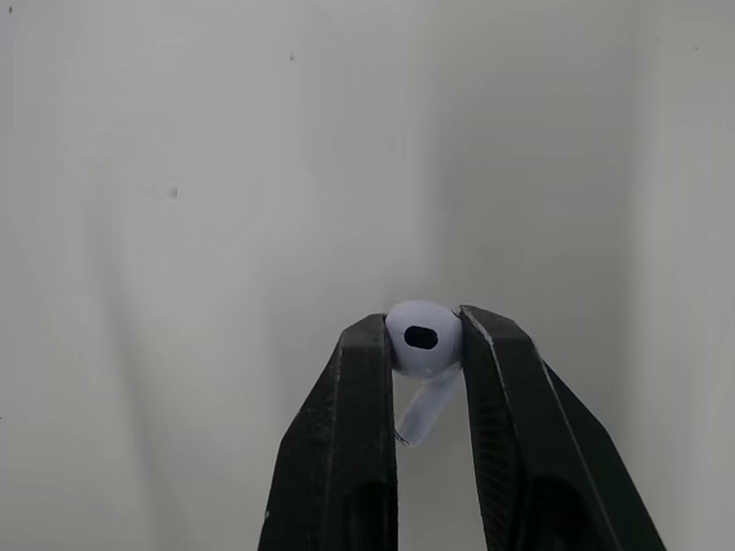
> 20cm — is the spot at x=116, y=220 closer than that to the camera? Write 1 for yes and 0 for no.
1
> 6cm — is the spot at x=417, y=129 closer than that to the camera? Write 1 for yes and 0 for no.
0
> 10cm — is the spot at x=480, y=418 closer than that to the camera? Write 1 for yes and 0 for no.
1
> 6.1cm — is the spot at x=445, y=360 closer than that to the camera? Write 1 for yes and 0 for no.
0
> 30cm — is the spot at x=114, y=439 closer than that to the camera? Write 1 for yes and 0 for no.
1
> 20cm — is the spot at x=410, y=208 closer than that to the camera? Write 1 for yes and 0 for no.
1
